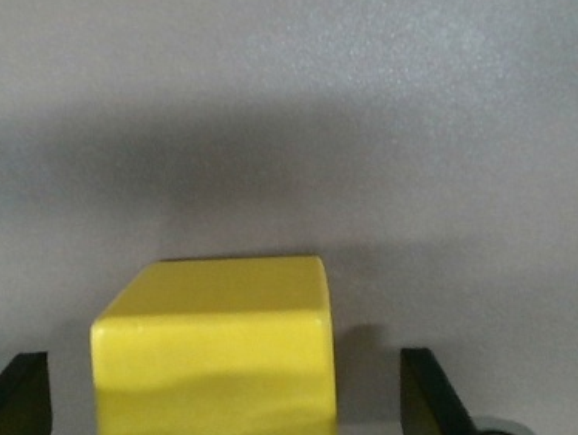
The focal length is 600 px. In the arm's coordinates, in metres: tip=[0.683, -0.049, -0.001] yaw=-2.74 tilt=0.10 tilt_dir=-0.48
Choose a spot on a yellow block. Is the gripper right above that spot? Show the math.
Yellow block: at (215, 349)
Where the gripper would land: (225, 361)
Gap right in the image ≈ 0.003 m
Gap up in the image ≈ 0.018 m
Image right, in the arm's axes = (cos(yaw), sin(yaw)) = (cos(-2.74), sin(-2.74)) = (-0.920, -0.391)
Image up, in the arm's axes = (-sin(yaw), cos(yaw)) = (0.391, -0.920)
Move = gap right × image right + gap up × image up = 0.003 × (-0.920, -0.391) + 0.018 × (0.391, -0.920) = (0.004, -0.018) m
Goal = tip + move = (0.683, -0.049) + (0.004, -0.018) = (0.687, -0.067) m
Distance to move = √(0.004² + (-0.018)²) = 0.018 m
Lined up (within 0.02 m)? 0.018 < 0.02, so yes
